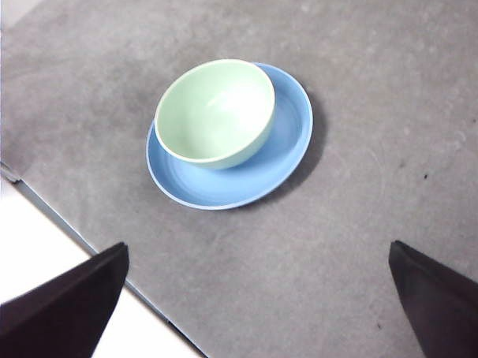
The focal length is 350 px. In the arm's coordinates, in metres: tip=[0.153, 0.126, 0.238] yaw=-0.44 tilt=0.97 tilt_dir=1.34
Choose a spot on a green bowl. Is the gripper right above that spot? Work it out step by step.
Green bowl: at (214, 113)
Going straight down, the gripper lands at: (332, 339)
Gap right in the image ≈ -0.112 m
Gap up in the image ≈ 0.250 m
Image right, in the arm's axes = (cos(yaw), sin(yaw)) = (cos(-0.44), sin(-0.44)) = (0.905, -0.426)
Image up, in the arm's axes = (-sin(yaw), cos(yaw)) = (0.426, 0.905)
Move = gap right · image right + gap up · image up = -0.112 · (0.905, -0.426) + 0.250 · (0.426, 0.905) = (0.005, 0.274) m
Target = tip + move = (0.153, 0.126) + (0.005, 0.274) = (0.158, 0.400) m
Length of the move = √(0.005² + 0.274²) = 0.274 m
Lined up (within 0.02 m)? 0.274 ≥ 0.02, so no
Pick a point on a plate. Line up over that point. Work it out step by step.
Plate: at (197, 188)
Going straight down, the gripper lands at: (332, 339)
Gap right in the image ≈ -0.131 m
Gap up in the image ≈ 0.155 m
Image right, in the arm's axes = (cos(yaw), sin(yaw)) = (cos(-0.44), sin(-0.44)) = (0.905, -0.426)
Image up, in the arm's axes = (-sin(yaw), cos(yaw)) = (0.426, 0.905)
Move = gap right · image right + gap up · image up = -0.131 · (0.905, -0.426) + 0.155 · (0.426, 0.905) = (-0.053, 0.196) m
Target = tip + move = (0.153, 0.126) + (-0.053, 0.196) = (0.100, 0.322) m
Length of the move = √((-0.053)² + 0.196²) = 0.203 m
Lined up before the move (within 0.02 m)? 0.203 ≥ 0.02, so no
